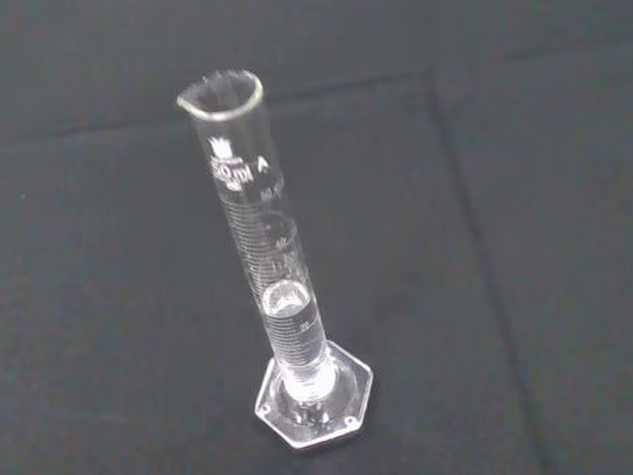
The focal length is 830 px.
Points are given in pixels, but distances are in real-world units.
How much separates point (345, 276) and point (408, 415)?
0.099 m

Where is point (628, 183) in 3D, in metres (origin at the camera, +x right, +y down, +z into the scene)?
(0.185, -0.032, 0.496)

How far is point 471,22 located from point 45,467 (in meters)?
0.434

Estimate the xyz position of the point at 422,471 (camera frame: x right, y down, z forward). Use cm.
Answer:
(4.9, 10.9, 39.2)

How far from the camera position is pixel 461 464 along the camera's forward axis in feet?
1.283

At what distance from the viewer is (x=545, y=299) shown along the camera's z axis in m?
0.448

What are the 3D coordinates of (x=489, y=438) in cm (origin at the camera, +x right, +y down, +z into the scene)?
(8.2, 9.5, 39.8)

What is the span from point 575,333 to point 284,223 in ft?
0.609

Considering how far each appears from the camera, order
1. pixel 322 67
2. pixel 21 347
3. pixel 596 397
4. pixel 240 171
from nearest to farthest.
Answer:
pixel 240 171, pixel 596 397, pixel 21 347, pixel 322 67

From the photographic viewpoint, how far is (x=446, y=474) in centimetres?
38.9

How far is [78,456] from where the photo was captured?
429 millimetres

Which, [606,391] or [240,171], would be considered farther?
[606,391]

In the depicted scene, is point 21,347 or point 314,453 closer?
point 314,453

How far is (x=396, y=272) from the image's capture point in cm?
47.8

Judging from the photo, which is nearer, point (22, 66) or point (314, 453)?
point (314, 453)

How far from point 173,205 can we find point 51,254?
3.27 inches

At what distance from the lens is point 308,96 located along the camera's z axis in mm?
606

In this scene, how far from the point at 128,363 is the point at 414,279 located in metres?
0.166

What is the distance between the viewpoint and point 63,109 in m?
0.645

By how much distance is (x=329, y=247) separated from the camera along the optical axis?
49.9cm

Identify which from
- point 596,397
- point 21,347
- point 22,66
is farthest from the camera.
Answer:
point 22,66

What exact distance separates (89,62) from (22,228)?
0.617 ft

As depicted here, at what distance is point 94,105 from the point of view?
0.642 meters
